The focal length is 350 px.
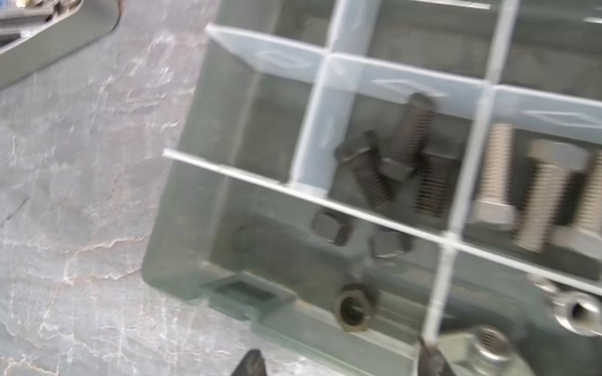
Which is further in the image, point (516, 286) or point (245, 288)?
point (245, 288)

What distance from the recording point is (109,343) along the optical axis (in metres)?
0.269

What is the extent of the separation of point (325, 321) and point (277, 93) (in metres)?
0.136

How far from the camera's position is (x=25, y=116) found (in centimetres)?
32.3

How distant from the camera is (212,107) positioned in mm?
213

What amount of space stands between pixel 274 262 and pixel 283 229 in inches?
0.78

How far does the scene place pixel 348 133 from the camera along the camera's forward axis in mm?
213

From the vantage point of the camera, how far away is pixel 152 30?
0.281 metres

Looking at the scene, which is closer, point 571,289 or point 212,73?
point 571,289

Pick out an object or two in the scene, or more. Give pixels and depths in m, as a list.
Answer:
- silver wing nut (486, 351): 0.160 m

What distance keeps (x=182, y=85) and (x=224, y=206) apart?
0.092 metres

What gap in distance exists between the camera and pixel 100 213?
0.283m

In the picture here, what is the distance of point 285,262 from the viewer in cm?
22.3

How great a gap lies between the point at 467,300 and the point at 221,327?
150mm

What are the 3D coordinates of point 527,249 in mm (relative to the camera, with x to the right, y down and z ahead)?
(114, 29, 170)

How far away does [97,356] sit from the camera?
0.891 ft

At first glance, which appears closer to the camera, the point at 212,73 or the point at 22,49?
the point at 212,73

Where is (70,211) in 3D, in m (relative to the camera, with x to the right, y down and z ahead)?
(-0.173, 0.015, 0.294)
